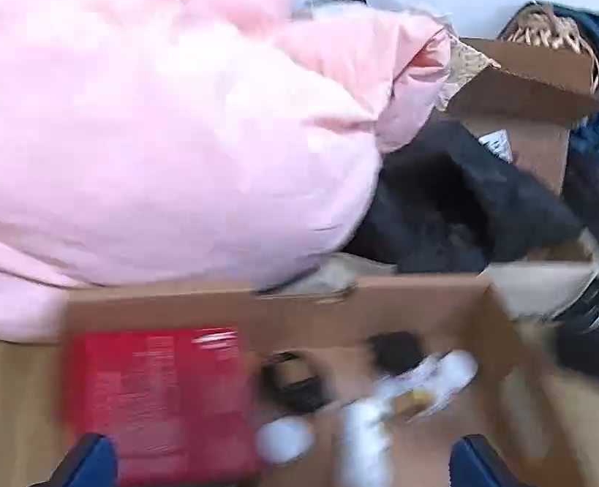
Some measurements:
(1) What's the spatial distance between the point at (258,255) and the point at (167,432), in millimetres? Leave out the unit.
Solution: 120
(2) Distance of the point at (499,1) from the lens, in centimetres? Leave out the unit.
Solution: 67.9
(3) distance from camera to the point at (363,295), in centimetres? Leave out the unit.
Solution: 30.4
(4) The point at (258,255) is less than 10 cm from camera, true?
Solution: no
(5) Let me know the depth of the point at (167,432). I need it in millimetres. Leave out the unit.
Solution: 225
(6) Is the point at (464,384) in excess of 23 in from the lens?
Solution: no
